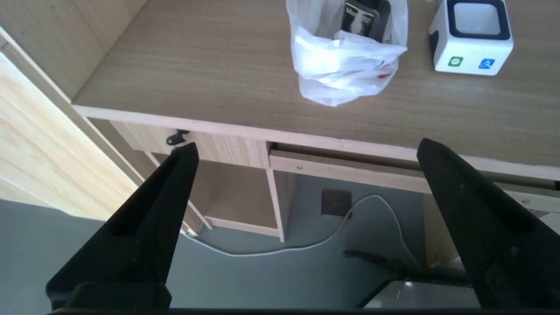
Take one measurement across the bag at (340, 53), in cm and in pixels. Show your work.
Physical span ≈ 14.6 cm
Opposite edges: (291, 53), (402, 53)
Span in the image = 402 - 291 = 111 px
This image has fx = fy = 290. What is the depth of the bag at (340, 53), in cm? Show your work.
Depth = focal length · physical span / span in the image = 290 · 14.6 / 111 = 38.1 cm
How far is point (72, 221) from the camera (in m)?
1.03
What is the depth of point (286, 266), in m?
0.91
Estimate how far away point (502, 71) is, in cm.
41.7
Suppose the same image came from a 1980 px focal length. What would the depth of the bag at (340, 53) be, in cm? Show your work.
Depth = focal length · physical span / span in the image = 1980 · 14.6 / 111 = 260.4 cm
